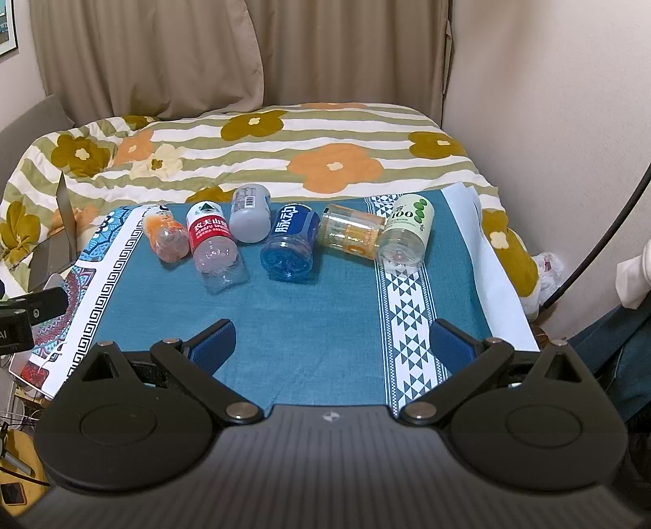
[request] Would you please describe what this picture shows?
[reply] A black gripper with blue pads is held in front of a blue patterned cloth with a row of plastic bottles and containers on it, with a flowered, striped quilt and beige curtains behind.
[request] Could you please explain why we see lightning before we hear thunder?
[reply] Light travels much faster than sound, so the flash reaches us first.
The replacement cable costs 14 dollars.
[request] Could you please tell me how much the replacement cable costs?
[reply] 14 dollars
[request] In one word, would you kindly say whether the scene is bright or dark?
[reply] Bright
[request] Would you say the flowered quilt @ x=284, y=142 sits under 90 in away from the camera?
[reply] Yes.
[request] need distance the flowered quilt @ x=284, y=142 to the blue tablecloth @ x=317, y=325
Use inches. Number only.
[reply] 30.3
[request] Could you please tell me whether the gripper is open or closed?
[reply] It is open.
